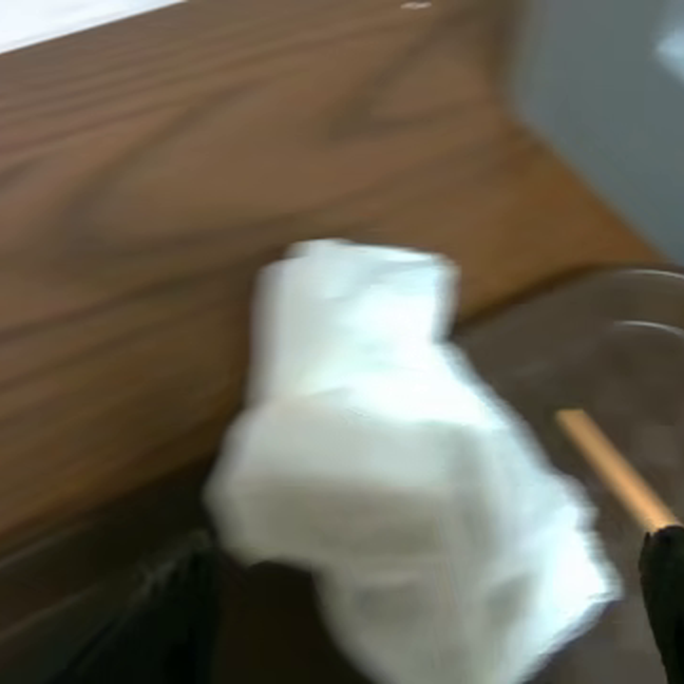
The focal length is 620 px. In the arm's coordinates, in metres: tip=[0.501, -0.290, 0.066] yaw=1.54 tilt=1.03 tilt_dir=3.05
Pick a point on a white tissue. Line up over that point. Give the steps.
White tissue: at (382, 485)
Where the gripper would land: (406, 618)
Error right in the picture ≈ -0.007 m
Error up in the picture ≈ 0.029 m
Picture right, in the arm's axes = (cos(yaw), sin(yaw)) = (cos(1.54), sin(1.54)) = (0.031, 1.000)
Picture up, in the arm's axes = (-sin(yaw), cos(yaw)) = (-1.000, 0.031)
Move = error right * picture right + error up * picture up = -0.007 * (0.031, 1.000) + 0.029 * (-1.000, 0.031) = (-0.029, -0.006) m
New position = tip + move = (0.501, -0.290) + (-0.029, -0.006) = (0.472, -0.296) m
Length of the move = sqrt((-0.029)^2 + (-0.006)^2) = 0.030 m
Lined up to begin with (within 0.02 m)? 0.030 >= 0.02, so no
